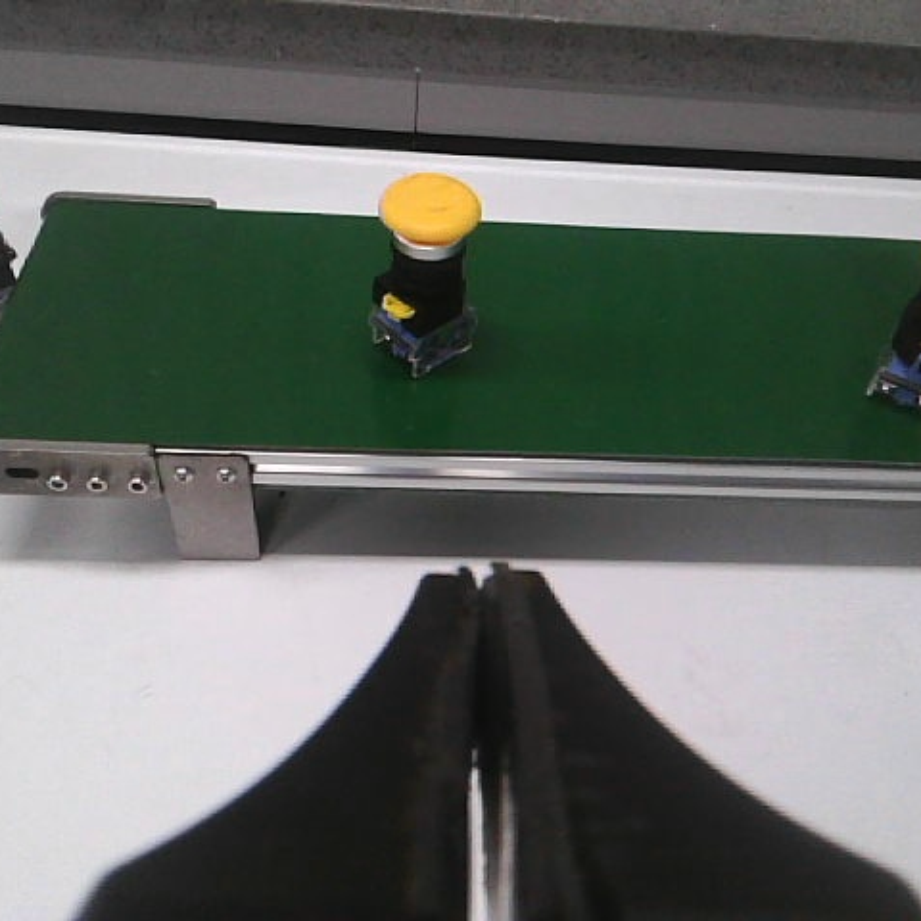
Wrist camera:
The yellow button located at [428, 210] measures 3.6 cm across.
